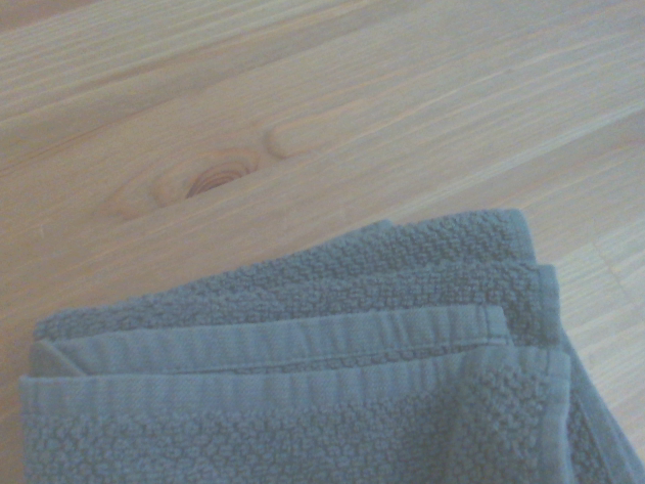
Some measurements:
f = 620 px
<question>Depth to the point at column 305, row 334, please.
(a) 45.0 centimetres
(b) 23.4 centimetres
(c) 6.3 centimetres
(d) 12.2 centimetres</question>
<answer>b</answer>
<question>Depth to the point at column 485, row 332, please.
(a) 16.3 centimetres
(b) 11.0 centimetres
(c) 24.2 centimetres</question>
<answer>c</answer>
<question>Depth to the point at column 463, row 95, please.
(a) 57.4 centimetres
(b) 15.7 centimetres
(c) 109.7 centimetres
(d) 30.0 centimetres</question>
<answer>d</answer>
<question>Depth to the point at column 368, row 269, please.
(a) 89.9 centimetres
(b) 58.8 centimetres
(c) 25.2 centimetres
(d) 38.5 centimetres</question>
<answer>c</answer>
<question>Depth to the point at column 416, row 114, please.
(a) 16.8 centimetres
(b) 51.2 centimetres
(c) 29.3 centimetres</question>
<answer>c</answer>
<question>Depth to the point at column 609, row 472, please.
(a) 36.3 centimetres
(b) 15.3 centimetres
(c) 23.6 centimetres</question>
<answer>c</answer>
